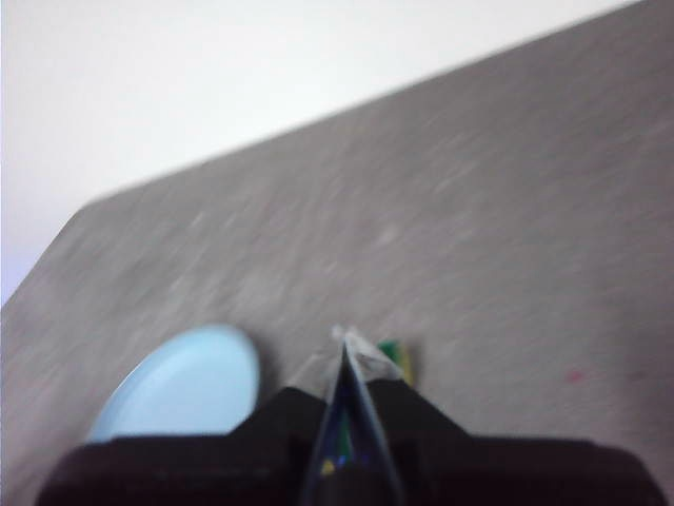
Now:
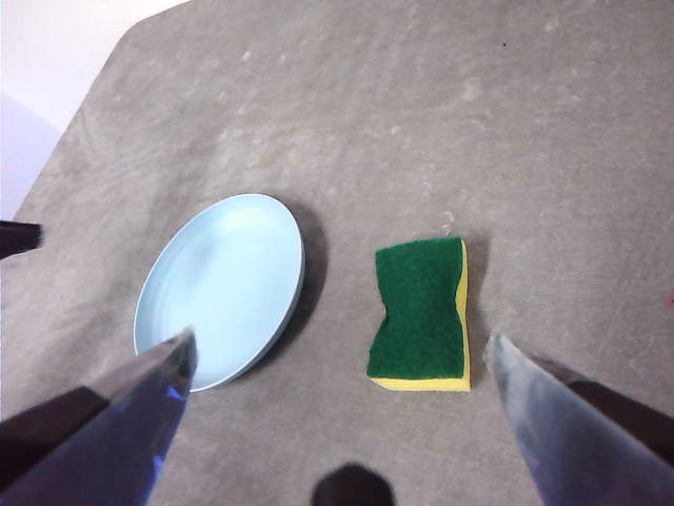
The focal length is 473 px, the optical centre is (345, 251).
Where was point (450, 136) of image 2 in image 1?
[378, 268]
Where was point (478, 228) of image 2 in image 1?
[411, 337]
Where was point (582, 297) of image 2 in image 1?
[502, 383]
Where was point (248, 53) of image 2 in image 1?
[196, 220]
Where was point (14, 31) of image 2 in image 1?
out of view
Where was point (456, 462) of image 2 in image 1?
out of view
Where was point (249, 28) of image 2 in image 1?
[198, 200]
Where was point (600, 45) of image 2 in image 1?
[481, 195]
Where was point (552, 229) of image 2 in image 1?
[469, 331]
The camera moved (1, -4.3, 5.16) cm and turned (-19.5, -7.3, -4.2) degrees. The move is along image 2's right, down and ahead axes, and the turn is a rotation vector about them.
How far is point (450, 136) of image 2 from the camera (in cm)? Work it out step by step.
In image 1: (378, 268)
Lens distortion: small
With the camera's turn undone = (378, 268) rotated by (19.5, 7.3, 4.2) degrees = (448, 106)
Parallax in y = 106 − 136 = -30 px
Pixels from centre = 106 − 251 = -145 px
Depth = (focal length × move down − pixels from centre × move ahead) / parallax = (473 × (-4.3) − (-145) × 5.16) / (-30) = (-2033.9 − (-748.2)) / (-30) = -1285.7 / (-30) = 42.9 cm
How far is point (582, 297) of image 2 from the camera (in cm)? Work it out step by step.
In image 1: (502, 383)
Lens distortion: small
With the camera's turn undone = (502, 383) rotated by (19.5, 7.3, 4.2) degrees = (560, 234)
Parallax in y = 234 − 297 = -63 px
Pixels from centre = 234 − 251 = -17 px
Depth = (focal length × move down − pixels from centre × move ahead) / parallax = (473 × (-4.3) − (-17) × 5.16) / (-63) = (-2033.9 − (-87.72)) / (-63) = -1946.18 / (-63) = 30.9 cm
